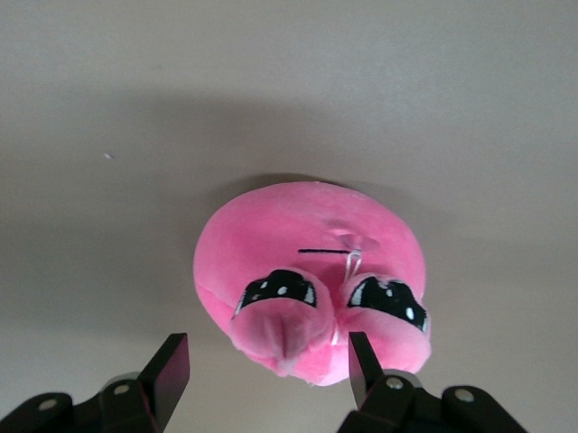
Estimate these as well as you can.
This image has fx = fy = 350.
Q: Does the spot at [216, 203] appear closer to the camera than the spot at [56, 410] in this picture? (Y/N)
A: N
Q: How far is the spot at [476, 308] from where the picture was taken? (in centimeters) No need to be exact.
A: roughly 37 cm
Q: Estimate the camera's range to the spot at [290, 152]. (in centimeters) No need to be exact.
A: roughly 32 cm
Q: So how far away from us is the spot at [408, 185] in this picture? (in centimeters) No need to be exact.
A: roughly 33 cm
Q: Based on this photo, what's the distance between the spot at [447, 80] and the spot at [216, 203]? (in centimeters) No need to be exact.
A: roughly 24 cm
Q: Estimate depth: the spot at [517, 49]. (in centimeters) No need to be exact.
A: roughly 29 cm
